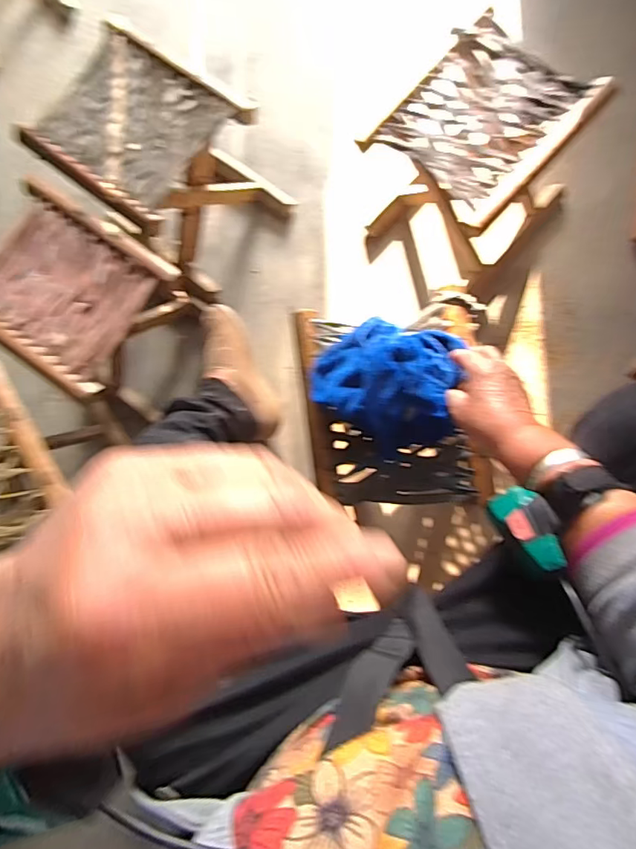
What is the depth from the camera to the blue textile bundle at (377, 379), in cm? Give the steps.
Opposite edges: (309, 379), (462, 379)
Real span across the view ≈ 18.2 cm
Apparent span = 462 − 309 = 153 px
Focal length ≈ 500 px
Distance from the camera = focal length × real span ÷ apparent span = 500 × 18.2 ÷ 153 = 59.5 cm
